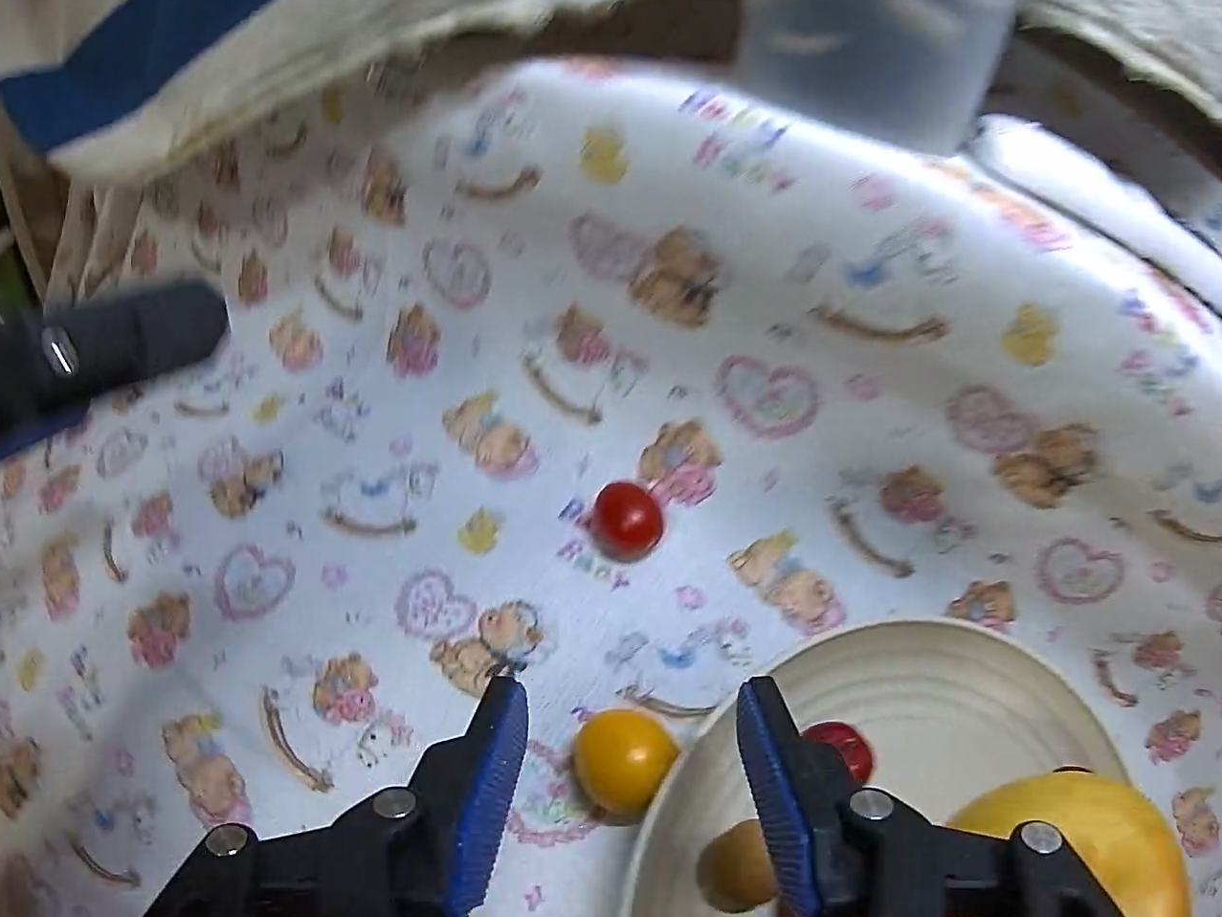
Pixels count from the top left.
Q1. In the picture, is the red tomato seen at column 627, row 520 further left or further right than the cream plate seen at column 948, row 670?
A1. left

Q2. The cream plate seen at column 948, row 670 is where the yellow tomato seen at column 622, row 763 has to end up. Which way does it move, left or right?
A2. right

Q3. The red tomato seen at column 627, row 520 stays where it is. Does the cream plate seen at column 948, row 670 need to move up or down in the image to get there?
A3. up

